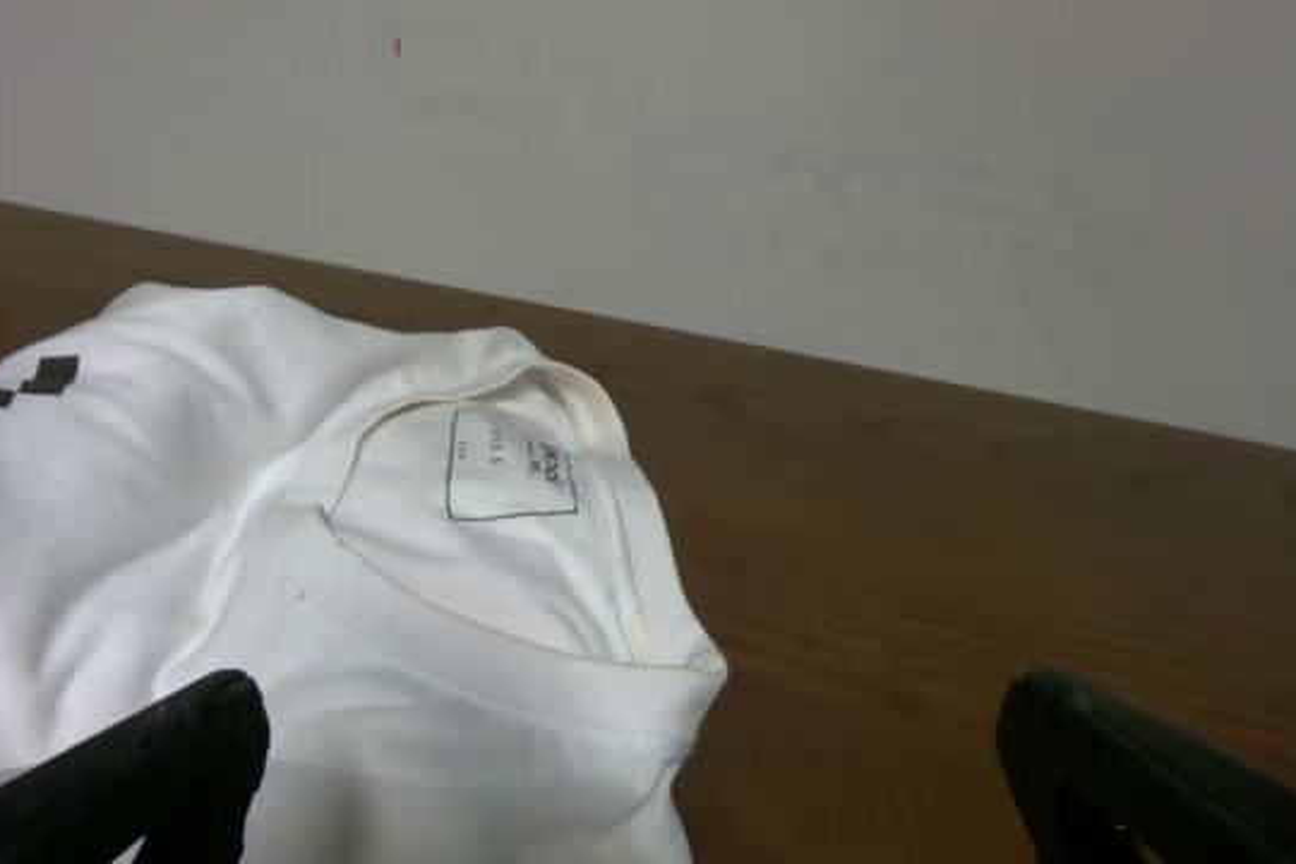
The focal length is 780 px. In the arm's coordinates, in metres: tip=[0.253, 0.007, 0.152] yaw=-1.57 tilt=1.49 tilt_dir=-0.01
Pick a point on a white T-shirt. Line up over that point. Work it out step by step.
White T-shirt: at (260, 488)
Going straight down, the gripper lands: below the picture
Offset right in the picture ≈ -0.101 m
Offset up in the picture ≈ 0.130 m
Picture right, in the arm's axes = (cos(yaw), sin(yaw)) = (cos(-1.57), sin(-1.57)) = (0.001, -1.000)
Picture up, in the arm's axes = (-sin(yaw), cos(yaw)) = (1.000, 0.001)
Move = offset right × picture right + offset up × picture up = -0.101 × (0.001, -1.000) + 0.130 × (1.000, 0.001) = (0.130, 0.101) m
New position = tip + move = (0.253, 0.007) + (0.130, 0.101) = (0.383, 0.108) m
Distance to move = √(0.130² + 0.101²) = 0.165 m
Lined up already (within 0.02 m)? 0.165 ≥ 0.02, so no
